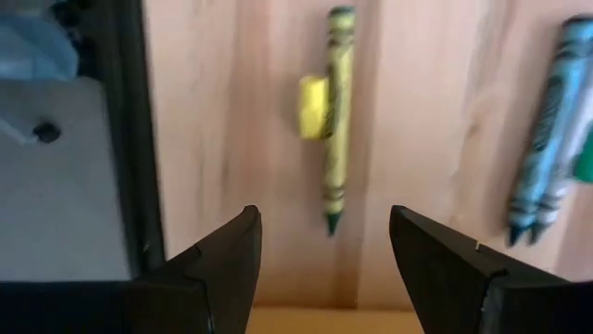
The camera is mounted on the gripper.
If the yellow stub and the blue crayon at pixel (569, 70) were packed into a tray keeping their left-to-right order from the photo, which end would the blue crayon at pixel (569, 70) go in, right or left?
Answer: right
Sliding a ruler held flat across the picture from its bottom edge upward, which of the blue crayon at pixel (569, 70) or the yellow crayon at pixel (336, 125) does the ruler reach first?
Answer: the yellow crayon
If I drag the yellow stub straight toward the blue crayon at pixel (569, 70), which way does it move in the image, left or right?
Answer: right
